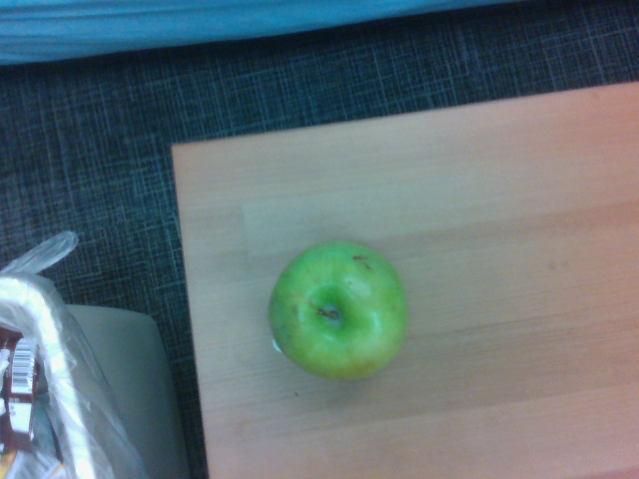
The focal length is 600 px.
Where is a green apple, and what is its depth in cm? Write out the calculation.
Location: (337, 309)
Edges: (338, 241), (338, 378)
Apparent size = 378 − 241 = 137 px
Physical size ≈ 6.8 cm
Distance = focal length × physical size / apparent size = 600 × 6.8 / 137 = 29.8 cm
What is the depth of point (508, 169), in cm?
36.6
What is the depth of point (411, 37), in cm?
86.4
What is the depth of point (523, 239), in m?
0.360
